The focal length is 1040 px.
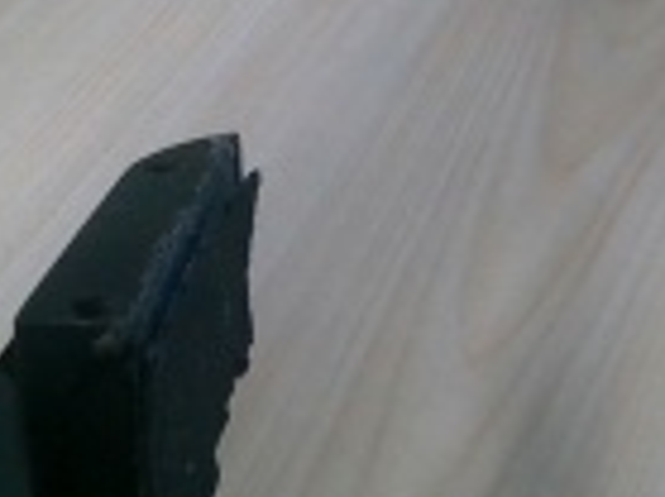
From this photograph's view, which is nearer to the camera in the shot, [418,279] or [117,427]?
[117,427]

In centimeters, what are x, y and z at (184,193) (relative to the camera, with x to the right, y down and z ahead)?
(-1.2, -0.5, 8.9)

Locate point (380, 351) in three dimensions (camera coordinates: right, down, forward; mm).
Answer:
(8, 17, 177)

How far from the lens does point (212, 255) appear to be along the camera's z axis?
3.47 inches

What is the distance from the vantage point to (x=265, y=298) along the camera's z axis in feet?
0.599

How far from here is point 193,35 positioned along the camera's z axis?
217 mm

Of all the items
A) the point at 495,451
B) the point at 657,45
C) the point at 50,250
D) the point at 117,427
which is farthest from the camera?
the point at 657,45

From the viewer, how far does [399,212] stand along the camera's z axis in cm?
19.2

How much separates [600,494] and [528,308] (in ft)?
0.112

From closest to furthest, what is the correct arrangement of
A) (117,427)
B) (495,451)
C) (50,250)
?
(117,427) < (495,451) < (50,250)

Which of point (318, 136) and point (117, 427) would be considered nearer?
point (117, 427)

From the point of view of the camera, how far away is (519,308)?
0.181m

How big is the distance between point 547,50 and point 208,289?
145 mm

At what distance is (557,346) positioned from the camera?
0.176 meters

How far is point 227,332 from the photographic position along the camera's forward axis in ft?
0.309

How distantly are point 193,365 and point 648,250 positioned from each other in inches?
4.87

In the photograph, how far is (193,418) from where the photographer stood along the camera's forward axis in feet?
0.275

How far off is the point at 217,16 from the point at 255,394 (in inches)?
3.42

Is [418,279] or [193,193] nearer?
[193,193]

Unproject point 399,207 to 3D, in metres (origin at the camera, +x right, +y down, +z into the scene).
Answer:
(0.013, -0.008, 0.192)

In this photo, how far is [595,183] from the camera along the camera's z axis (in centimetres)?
19.4

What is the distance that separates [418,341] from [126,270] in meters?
0.105

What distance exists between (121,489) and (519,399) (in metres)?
0.108
